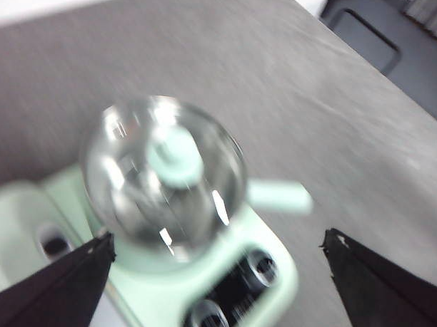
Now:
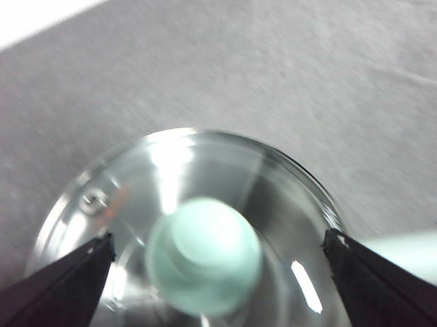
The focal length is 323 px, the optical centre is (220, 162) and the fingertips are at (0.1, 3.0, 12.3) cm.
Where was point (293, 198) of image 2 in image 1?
[226, 160]
